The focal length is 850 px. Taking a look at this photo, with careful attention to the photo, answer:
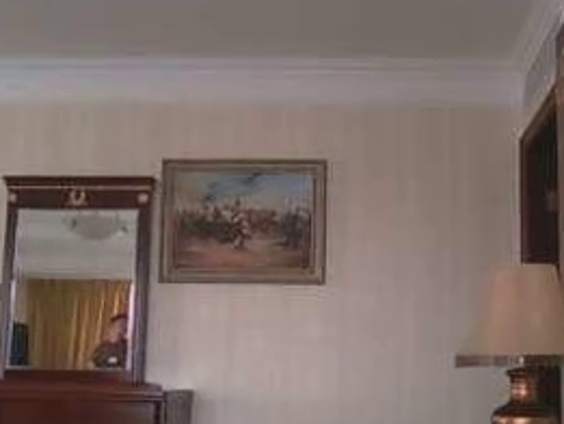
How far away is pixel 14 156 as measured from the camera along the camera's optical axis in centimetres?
417.8

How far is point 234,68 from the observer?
161.80 inches

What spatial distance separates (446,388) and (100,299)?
64.43 inches

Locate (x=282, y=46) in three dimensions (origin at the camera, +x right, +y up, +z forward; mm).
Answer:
(6, 749, 3902)

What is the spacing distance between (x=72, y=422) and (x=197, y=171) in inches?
50.55

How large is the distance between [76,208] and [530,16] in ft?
7.290

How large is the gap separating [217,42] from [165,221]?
86.1 cm

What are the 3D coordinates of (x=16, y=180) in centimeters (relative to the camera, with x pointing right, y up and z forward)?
(-123.3, 14.2, 405.5)

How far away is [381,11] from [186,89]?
3.530 feet

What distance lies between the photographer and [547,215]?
363.1 cm

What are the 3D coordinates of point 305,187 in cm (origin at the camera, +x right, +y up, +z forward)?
(11.6, 11.4, 398.8)

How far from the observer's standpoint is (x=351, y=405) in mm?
3771

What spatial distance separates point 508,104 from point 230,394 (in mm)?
1870

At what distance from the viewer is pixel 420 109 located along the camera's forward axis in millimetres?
4001

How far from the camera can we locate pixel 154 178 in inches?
160.25

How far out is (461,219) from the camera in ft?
12.717

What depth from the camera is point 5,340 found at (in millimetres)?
3972

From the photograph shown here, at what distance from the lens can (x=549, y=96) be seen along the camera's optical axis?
3266 mm
